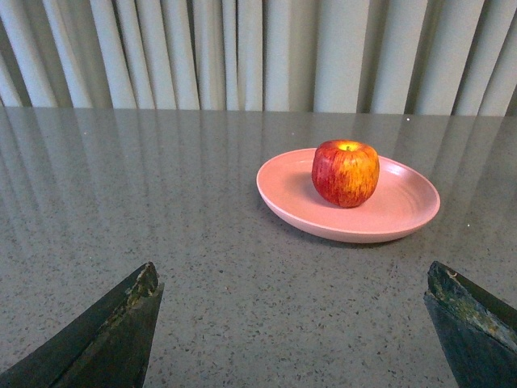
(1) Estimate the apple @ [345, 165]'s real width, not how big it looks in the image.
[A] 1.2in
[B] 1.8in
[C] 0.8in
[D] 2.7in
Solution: D
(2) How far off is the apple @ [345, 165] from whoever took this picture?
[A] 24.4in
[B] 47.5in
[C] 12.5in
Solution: C
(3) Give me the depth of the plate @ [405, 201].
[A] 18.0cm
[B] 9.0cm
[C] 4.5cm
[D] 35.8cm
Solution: D
